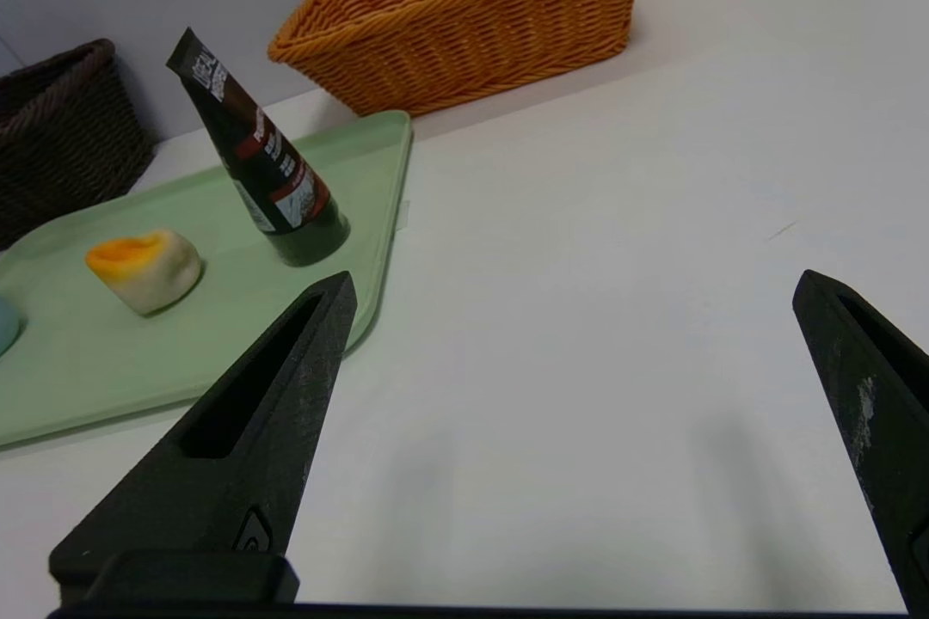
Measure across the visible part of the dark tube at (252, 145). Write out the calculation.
Physical size ≈ 3.4 cm
Edges: (225, 167), (275, 128)
Apparent size = √((275 − 225)² + (167 − 128)²) = 63 px
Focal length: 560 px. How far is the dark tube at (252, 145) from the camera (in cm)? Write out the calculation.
Depth = focal length × physical size / apparent size = 560 × 3.4 / 63 = 30.2 cm
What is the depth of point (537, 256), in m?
0.283
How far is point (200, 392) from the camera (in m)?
0.276
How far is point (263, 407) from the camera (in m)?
0.081
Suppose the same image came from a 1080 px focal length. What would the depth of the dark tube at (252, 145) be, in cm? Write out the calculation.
Depth = focal length × physical size / apparent size = 1080 × 3.4 / 63 = 58.3 cm
